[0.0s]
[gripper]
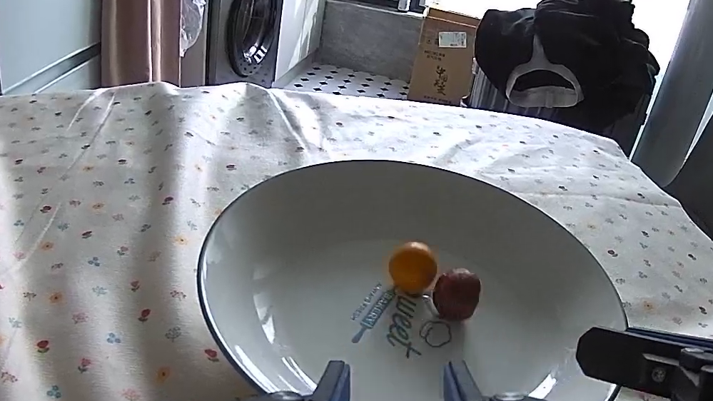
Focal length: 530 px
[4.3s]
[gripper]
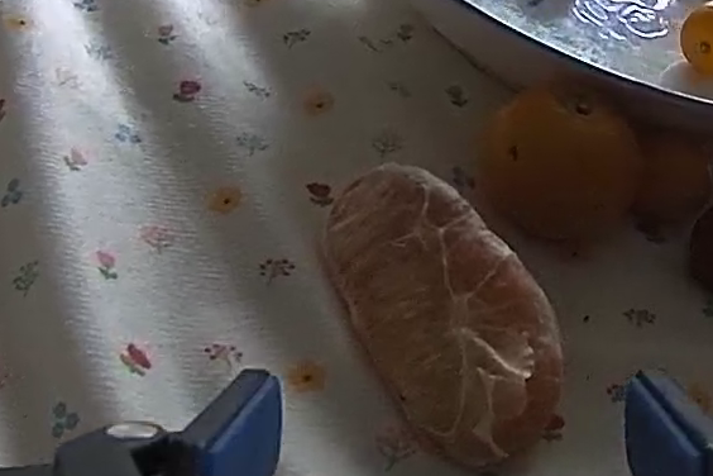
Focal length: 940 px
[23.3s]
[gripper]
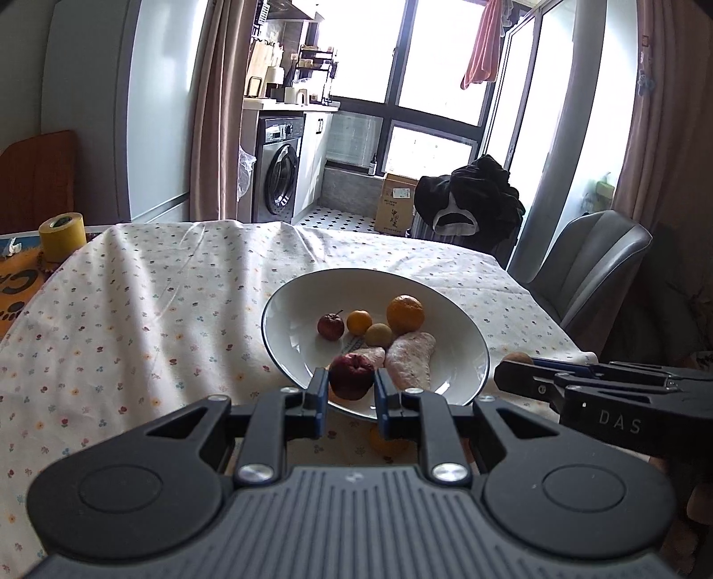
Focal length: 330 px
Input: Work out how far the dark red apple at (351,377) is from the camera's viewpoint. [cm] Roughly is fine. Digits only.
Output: 14
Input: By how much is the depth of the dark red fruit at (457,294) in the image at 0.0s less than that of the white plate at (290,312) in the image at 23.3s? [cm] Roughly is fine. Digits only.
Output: 5
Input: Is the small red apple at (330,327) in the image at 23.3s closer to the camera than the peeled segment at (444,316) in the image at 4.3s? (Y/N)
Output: N
